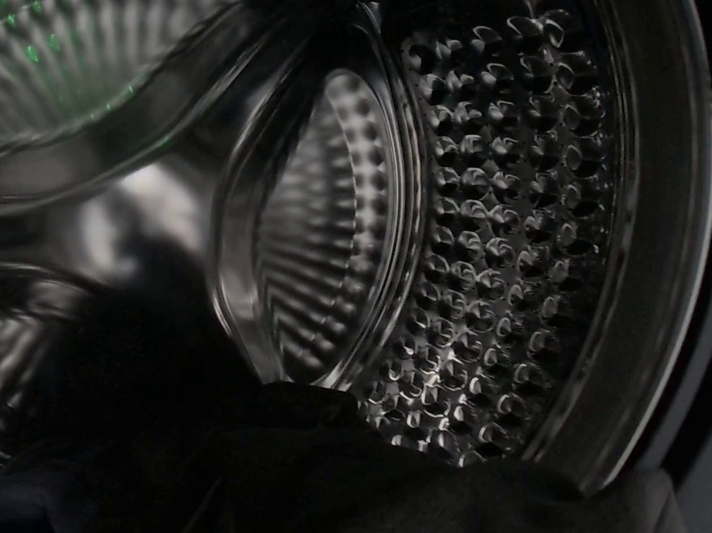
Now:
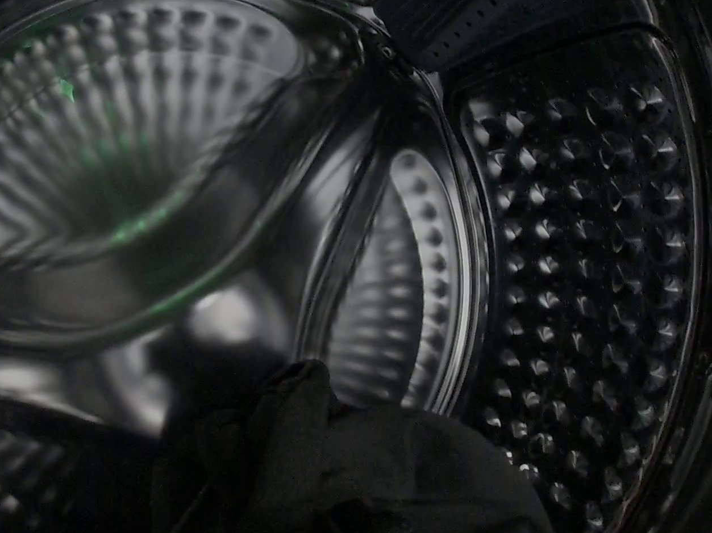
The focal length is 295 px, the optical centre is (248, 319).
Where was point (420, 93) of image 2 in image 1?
[358, 20]
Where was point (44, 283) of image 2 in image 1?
[3, 168]
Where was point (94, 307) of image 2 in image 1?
[51, 186]
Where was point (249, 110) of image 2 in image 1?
[193, 26]
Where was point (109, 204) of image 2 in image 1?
[66, 102]
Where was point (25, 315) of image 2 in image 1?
out of view
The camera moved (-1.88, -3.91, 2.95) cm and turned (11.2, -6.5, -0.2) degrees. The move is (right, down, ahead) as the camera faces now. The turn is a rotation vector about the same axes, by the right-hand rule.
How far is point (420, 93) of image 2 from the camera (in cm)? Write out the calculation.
Match in image 1: (358, 20)
Lens distortion: too large to triangulate
Depth ≈ 17.4 cm
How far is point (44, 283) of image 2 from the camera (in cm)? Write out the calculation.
Match in image 1: (3, 168)
Lens distortion: too large to triangulate
Depth ≈ 12.3 cm
